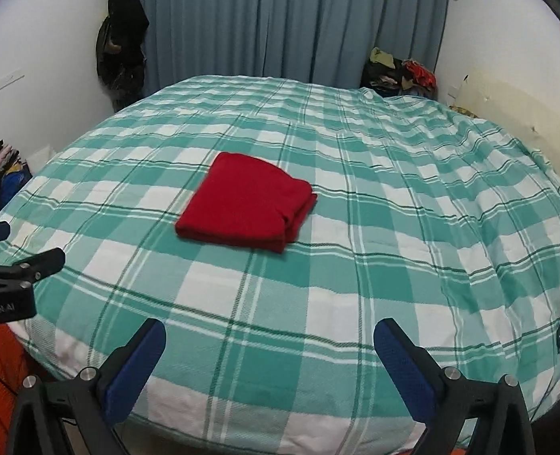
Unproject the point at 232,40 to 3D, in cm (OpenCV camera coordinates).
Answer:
(-42.6, -182.5, 184.9)

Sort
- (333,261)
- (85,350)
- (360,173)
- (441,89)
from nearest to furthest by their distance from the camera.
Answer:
(85,350) < (333,261) < (360,173) < (441,89)

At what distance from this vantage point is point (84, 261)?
0.310 metres

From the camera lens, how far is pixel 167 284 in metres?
0.307

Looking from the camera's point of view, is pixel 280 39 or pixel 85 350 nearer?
pixel 85 350

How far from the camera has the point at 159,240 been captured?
0.366 m

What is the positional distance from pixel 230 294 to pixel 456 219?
554 millimetres

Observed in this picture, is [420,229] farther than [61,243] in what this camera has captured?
Yes

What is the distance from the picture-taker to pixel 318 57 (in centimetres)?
188.1

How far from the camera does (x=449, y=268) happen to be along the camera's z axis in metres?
0.401

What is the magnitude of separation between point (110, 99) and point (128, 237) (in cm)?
265.4

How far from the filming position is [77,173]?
516 millimetres

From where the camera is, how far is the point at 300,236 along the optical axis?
425 mm

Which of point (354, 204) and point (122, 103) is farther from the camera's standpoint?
point (122, 103)

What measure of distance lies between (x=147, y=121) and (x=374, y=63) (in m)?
2.023

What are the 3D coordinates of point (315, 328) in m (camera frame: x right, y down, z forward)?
(0.046, 0.127, 0.294)

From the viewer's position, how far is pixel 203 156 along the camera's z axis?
0.577 metres

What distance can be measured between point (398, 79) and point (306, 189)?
84.26 inches

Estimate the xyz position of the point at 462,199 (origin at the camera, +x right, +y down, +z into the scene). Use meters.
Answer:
(0.519, -0.092, 0.557)

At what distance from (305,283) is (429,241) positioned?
30.3cm

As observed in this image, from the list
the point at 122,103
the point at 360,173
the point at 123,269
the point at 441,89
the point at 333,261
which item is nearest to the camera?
the point at 123,269

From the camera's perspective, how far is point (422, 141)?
0.817 metres

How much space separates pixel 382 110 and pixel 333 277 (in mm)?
1188
